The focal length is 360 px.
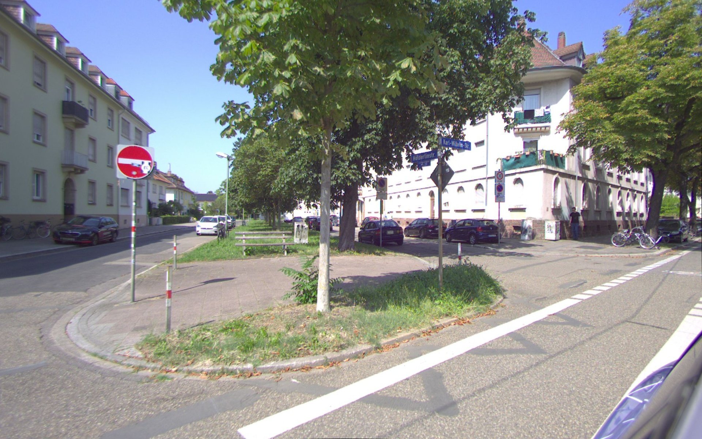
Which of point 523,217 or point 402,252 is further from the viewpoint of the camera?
point 523,217

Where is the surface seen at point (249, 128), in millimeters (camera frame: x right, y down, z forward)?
(-1425, -1233, 5336)

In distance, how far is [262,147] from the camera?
854 inches

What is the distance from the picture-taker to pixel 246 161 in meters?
20.9

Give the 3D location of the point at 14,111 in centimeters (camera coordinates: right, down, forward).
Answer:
(-1779, -536, 1944)

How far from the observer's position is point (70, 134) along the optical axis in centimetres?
2558

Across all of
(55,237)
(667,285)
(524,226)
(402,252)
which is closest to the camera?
(667,285)

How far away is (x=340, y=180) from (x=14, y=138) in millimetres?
19459

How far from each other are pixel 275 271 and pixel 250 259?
93.8 inches

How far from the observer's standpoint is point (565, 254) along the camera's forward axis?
14.9 m

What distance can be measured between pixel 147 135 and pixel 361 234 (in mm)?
33254

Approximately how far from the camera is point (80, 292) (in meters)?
7.43

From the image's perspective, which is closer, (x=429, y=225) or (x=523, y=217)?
(x=523, y=217)

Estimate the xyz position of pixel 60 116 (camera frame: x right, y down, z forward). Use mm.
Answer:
(-18918, -6313, 24043)

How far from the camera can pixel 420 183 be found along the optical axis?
3559cm

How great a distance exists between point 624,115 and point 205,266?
18.1 meters

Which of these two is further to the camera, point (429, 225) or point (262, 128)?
point (429, 225)

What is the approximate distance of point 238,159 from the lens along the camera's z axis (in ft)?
70.4

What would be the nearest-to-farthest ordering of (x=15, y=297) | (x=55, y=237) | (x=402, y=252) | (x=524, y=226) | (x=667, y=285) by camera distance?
(x=15, y=297)
(x=667, y=285)
(x=402, y=252)
(x=55, y=237)
(x=524, y=226)

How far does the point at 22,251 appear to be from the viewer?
14.4m

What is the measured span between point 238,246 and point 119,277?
14.8ft

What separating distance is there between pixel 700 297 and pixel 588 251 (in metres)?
9.38

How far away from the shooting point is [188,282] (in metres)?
8.29
